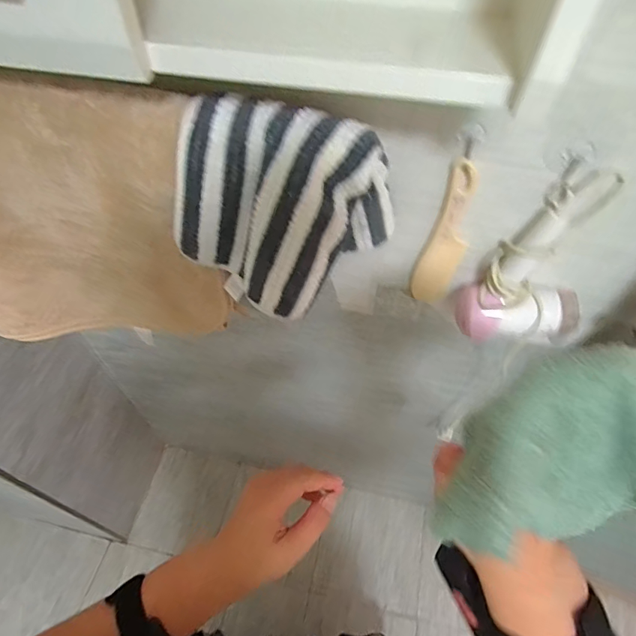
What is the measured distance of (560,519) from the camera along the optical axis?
0.212 meters

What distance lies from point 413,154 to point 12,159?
0.398m

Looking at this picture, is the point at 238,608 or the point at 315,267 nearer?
the point at 315,267

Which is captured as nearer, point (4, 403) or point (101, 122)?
point (101, 122)

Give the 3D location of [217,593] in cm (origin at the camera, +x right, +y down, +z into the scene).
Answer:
(-7.7, 21.1, 32.7)

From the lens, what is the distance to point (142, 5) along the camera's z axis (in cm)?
33.1

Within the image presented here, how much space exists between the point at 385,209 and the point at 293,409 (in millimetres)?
670

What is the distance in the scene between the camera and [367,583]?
123.9 centimetres

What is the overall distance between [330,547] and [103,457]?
0.702 meters

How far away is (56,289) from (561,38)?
1.864 ft

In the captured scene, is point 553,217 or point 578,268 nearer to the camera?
point 553,217

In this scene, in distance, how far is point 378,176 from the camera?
413 millimetres

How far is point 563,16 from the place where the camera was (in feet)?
0.697

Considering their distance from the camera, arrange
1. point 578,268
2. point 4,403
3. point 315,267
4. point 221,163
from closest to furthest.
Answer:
point 221,163, point 315,267, point 578,268, point 4,403

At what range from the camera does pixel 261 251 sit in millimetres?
399

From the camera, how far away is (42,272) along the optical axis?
52.2 centimetres

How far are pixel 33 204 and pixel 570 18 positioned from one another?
1.627 feet

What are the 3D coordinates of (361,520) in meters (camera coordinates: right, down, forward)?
(0.135, 0.622, 1.315)

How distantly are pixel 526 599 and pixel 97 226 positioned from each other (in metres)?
0.501

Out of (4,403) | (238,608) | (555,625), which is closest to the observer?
(555,625)

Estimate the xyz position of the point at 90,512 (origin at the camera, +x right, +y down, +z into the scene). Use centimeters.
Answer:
(-57.1, 48.8, 107.1)

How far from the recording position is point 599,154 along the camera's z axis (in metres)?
0.402

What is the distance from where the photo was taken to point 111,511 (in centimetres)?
115.2
